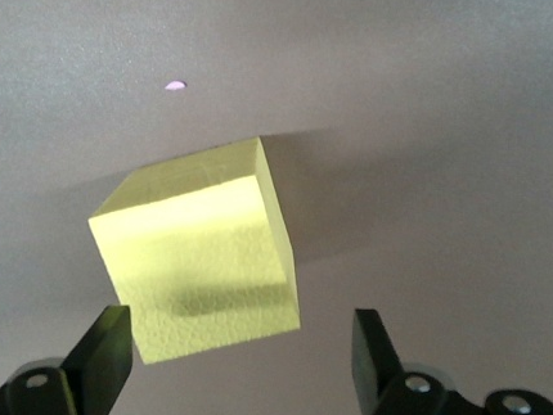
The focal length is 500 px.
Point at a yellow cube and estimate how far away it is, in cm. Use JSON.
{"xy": [202, 253], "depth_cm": 17.3}
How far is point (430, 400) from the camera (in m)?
0.106
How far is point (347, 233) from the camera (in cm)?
24.0
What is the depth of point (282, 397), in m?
0.262
